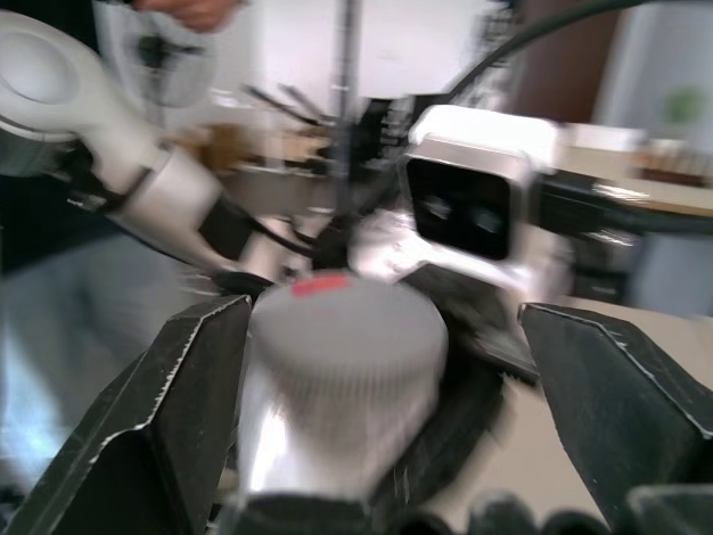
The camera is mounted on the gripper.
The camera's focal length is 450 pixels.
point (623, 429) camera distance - 70 millimeters
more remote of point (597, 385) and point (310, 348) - point (310, 348)
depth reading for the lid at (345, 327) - 106 millimeters
